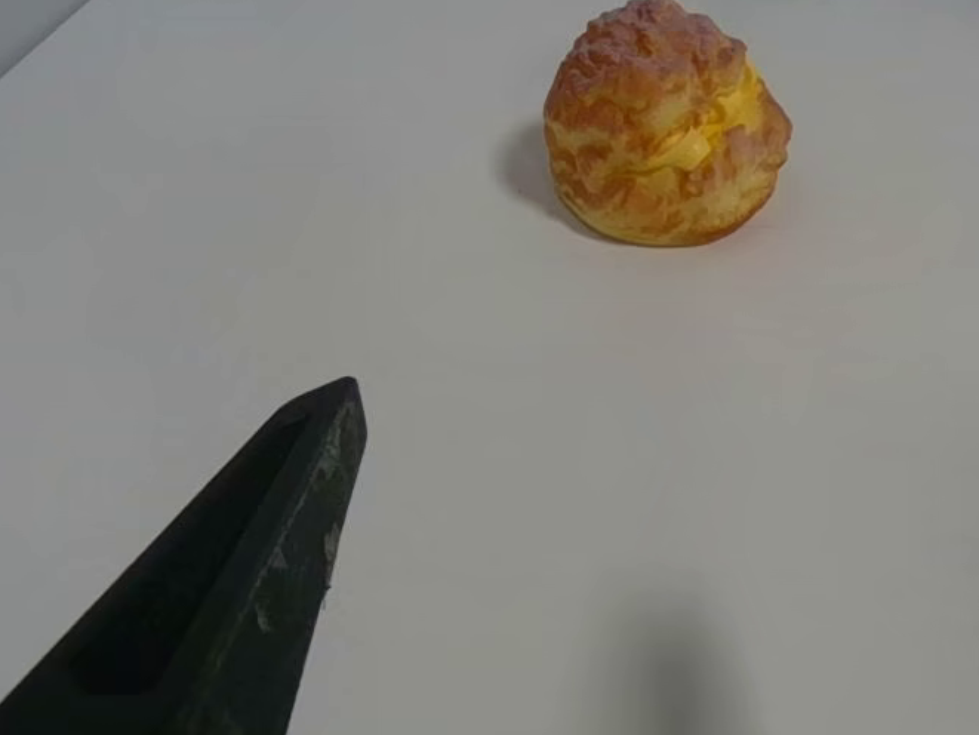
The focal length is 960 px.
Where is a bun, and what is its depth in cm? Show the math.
Location: (664, 123)
Edge pixels: (556, 72), (773, 191)
Size in the image = √((773 − 556)² + (191 − 72)²) = 247 px
True size ≈ 7.6 cm
Distance = focal length × true size / size in the image = 960 × 7.6 / 247 = 29.5 cm
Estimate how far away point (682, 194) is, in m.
0.287
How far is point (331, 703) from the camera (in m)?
0.191
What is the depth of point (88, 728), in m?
0.070
